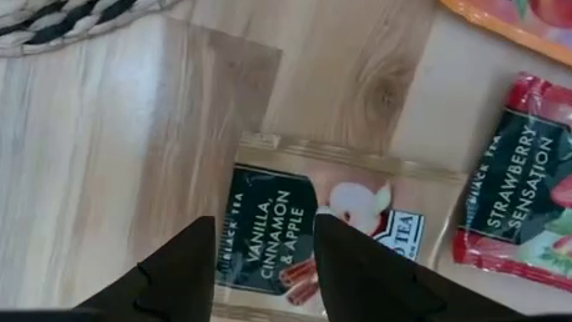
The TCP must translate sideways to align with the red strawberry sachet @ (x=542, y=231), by 97 millimetres right.
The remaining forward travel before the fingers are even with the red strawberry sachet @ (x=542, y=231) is 24 millimetres.
